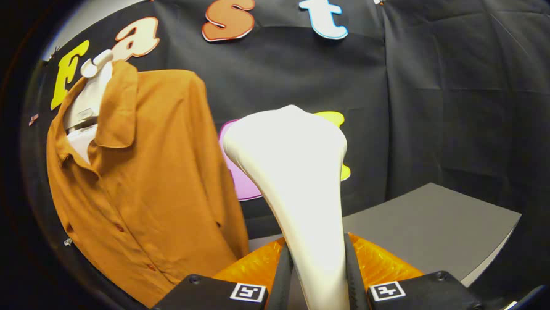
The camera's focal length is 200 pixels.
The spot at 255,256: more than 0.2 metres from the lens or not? No.
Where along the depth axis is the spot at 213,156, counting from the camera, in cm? Depth: 27.0 centimetres.
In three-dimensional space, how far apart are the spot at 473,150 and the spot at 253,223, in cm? roughly 93.9 centimetres
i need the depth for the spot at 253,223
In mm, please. Around 709 millimetres.
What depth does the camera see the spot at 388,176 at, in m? About 0.951 metres from the camera.
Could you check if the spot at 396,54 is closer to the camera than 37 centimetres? No.
